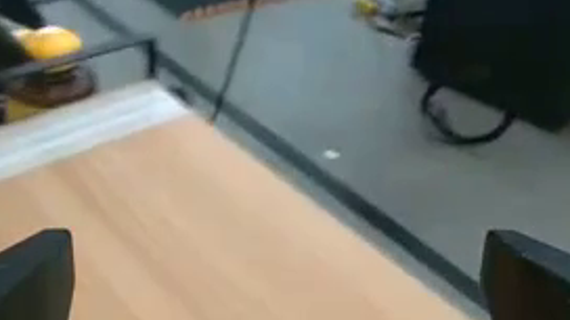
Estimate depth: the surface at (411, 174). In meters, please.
Around 2.229 meters
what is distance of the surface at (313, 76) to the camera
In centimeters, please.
Around 269.3 centimeters
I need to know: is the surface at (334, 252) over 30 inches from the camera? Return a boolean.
False
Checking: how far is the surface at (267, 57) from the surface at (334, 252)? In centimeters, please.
Around 246.6 centimeters
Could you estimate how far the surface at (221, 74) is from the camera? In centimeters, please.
Around 259.6 centimeters
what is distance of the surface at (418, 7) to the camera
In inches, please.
Around 129.7 inches
